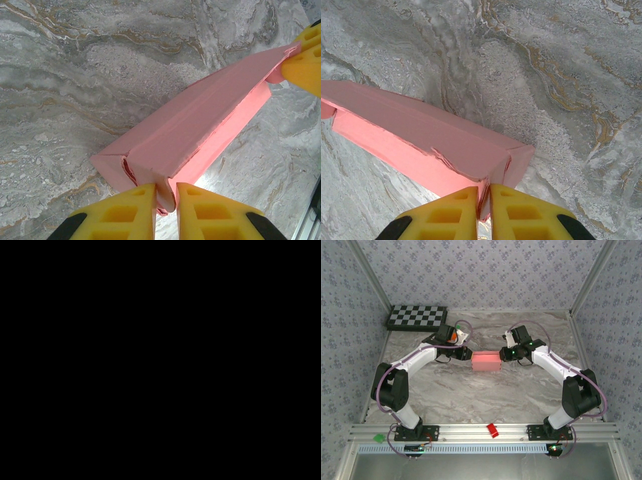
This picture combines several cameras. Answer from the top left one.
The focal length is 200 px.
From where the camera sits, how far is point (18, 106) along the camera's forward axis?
0.17 m

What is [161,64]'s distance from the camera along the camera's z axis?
0.25m

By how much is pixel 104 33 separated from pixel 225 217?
8.67 inches

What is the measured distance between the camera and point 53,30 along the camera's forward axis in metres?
0.19

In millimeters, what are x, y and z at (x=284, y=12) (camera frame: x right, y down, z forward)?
(270, -239, 432)

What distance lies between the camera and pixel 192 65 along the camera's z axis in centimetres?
27.6

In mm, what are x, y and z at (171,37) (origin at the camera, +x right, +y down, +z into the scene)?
(12, -112, 266)

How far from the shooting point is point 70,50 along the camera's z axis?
0.20m

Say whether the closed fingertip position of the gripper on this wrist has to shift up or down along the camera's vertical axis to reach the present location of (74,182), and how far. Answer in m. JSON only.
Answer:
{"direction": "down", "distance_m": 0.023}

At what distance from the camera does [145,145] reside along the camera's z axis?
11.7cm

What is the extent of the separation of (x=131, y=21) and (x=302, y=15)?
1.516 feet

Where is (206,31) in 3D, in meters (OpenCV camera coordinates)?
(0.068, -0.137, 0.301)

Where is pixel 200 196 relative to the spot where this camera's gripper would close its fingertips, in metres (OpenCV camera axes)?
(0.013, -0.006, -0.019)

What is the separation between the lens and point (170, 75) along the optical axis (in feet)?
0.84

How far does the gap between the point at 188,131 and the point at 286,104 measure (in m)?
0.35

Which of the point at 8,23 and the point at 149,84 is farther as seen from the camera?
the point at 149,84

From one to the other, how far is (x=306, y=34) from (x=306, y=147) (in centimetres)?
31.7

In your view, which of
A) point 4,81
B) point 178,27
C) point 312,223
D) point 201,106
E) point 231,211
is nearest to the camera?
point 231,211

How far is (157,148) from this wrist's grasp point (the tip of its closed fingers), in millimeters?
26

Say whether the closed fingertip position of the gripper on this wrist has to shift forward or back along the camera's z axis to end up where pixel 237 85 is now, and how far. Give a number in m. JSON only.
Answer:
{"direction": "forward", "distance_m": 0.050}

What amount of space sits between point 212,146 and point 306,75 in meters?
0.09

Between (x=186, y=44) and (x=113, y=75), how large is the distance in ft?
0.39

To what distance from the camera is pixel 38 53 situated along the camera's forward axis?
0.604 ft

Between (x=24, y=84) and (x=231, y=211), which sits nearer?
(x=231, y=211)

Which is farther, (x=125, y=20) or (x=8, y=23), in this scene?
(x=125, y=20)

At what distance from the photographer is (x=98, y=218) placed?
2.39 inches

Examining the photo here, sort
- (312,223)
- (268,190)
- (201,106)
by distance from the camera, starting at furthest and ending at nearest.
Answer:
1. (312,223)
2. (268,190)
3. (201,106)
